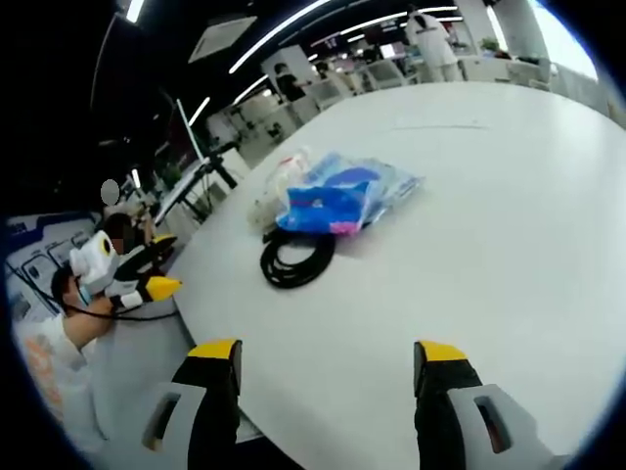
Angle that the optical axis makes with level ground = 36 deg
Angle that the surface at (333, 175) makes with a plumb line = 86 deg
